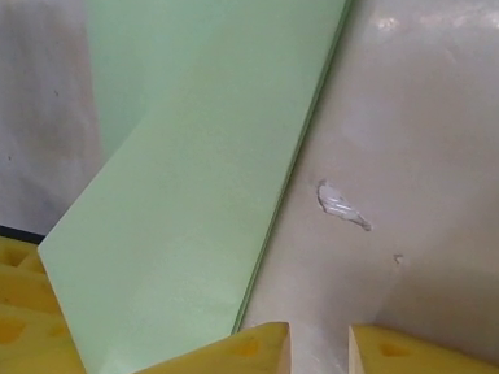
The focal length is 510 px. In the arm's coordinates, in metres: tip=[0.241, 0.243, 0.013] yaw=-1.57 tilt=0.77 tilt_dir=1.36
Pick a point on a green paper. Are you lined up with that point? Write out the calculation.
Green paper: pixel (152, 259)
Spot straight below the gripper: (337, 336)
Error right in the image ≈ -0.044 m
Error up in the image ≈ 0.005 m
Image right, in the arm's axes = (cos(yaw), sin(yaw)) = (cos(-1.57), sin(-1.57)) = (0.001, -1.000)
Image up, in the arm's axes = (-sin(yaw), cos(yaw)) = (1.000, 0.001)
Move = error right × image right + error up × image up = -0.044 × (0.001, -1.000) + 0.005 × (1.000, 0.001) = (0.005, 0.044) m
New position = tip + move = (0.241, 0.243) + (0.005, 0.044) = (0.246, 0.287) m
Length of the move = √(0.005² + 0.044²) = 0.044 m
Lined up (within 0.02 m)? 0.044 ≥ 0.02, so no
